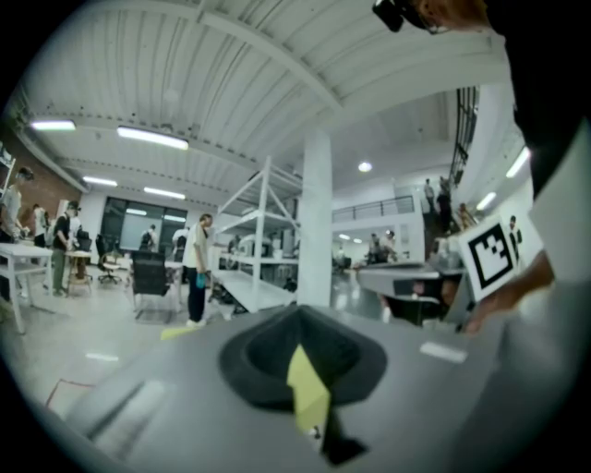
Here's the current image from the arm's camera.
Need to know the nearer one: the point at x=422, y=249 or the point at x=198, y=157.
point at x=422, y=249
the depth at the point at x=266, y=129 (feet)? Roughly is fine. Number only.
6
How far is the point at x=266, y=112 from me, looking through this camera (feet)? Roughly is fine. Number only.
5
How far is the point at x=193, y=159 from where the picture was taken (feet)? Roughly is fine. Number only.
8
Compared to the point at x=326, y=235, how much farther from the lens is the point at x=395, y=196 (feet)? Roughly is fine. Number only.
14
